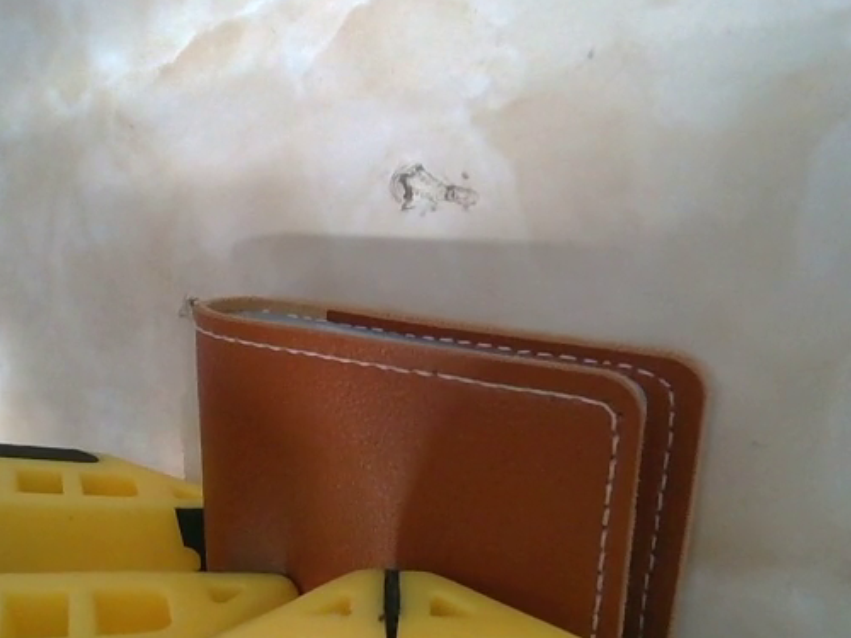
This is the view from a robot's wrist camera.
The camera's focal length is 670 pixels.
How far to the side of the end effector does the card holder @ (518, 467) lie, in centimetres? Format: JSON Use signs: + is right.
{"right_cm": 1.5}
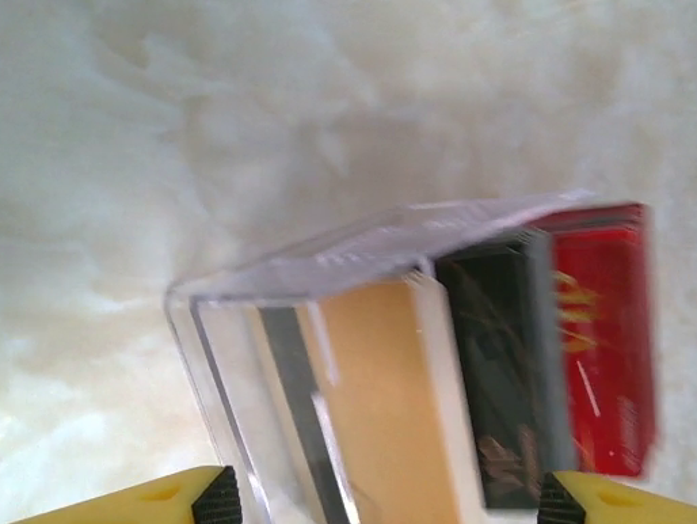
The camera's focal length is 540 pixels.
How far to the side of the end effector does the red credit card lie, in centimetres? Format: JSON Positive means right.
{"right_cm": 6.2}
